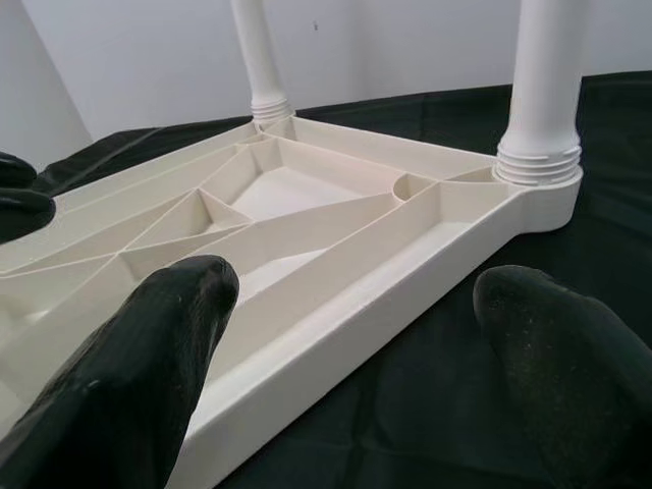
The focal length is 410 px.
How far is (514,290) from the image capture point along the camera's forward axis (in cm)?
8.5

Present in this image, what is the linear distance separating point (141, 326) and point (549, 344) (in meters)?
0.070

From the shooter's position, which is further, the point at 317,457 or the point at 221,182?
the point at 221,182

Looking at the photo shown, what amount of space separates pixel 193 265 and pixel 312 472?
0.419 feet

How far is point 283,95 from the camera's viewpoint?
48.2 centimetres

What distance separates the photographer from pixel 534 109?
243mm

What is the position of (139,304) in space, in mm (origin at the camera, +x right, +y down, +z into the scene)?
(-31, 11, 68)

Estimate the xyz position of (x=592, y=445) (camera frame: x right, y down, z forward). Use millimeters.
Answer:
(42, 33, 65)

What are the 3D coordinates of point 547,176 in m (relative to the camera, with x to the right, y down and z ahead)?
(0.136, -0.038, 0.253)

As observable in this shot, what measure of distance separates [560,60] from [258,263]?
217 mm

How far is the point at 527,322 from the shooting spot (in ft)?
0.264

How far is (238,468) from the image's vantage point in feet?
0.586

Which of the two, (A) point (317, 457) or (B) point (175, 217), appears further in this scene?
(B) point (175, 217)

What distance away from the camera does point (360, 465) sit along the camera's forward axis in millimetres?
171

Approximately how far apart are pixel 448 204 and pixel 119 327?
0.835 ft

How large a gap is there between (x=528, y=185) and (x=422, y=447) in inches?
6.69

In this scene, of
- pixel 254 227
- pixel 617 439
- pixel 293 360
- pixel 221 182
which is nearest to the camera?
pixel 617 439

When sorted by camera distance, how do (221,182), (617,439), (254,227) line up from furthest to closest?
(221,182)
(254,227)
(617,439)

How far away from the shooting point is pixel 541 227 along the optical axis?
266 millimetres

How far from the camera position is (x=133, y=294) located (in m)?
0.073

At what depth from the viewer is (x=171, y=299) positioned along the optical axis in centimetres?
7.0

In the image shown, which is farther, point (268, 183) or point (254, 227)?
point (268, 183)

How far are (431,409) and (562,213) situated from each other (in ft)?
0.516
